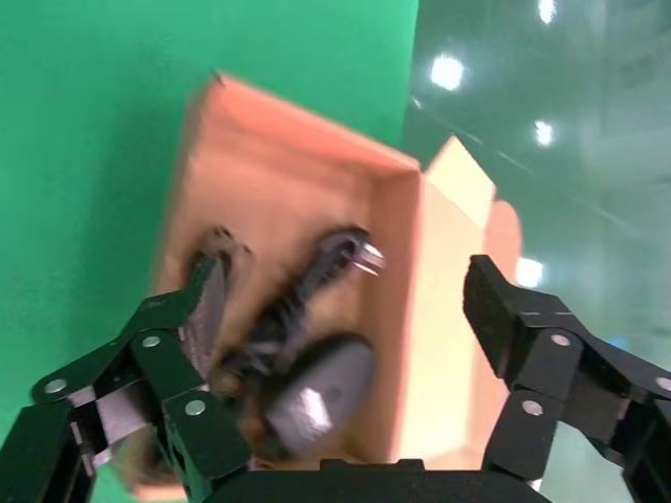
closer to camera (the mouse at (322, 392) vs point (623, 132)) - the mouse at (322, 392)
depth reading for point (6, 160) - 23.5 cm
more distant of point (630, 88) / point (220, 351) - point (630, 88)
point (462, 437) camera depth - 48.9 cm
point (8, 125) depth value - 23.7 cm
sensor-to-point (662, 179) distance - 193.1 cm
